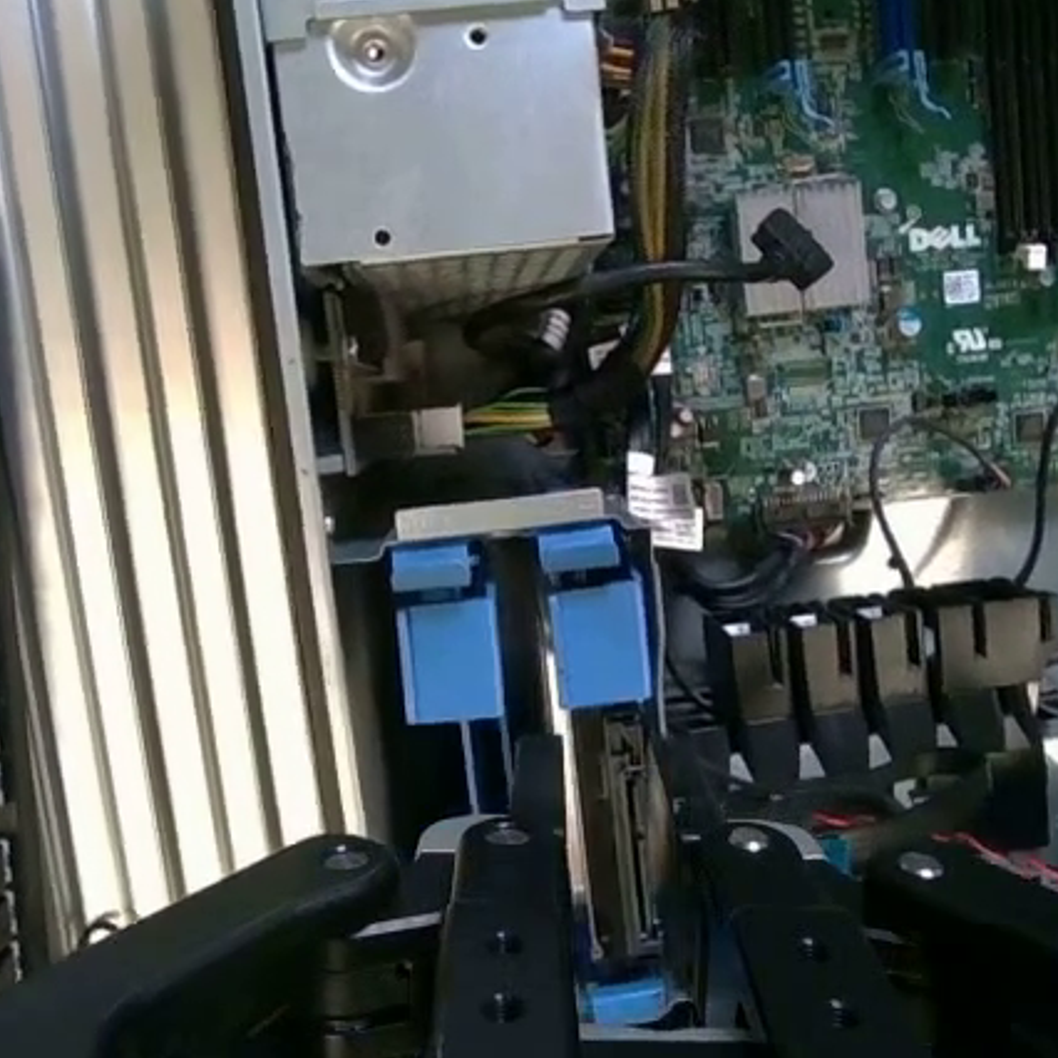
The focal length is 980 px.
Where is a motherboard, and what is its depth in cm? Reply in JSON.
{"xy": [1034, 108], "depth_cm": 34.3}
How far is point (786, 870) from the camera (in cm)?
10.3
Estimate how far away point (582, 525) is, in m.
0.213
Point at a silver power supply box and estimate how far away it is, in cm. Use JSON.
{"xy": [425, 13], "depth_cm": 18.8}
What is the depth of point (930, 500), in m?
0.370
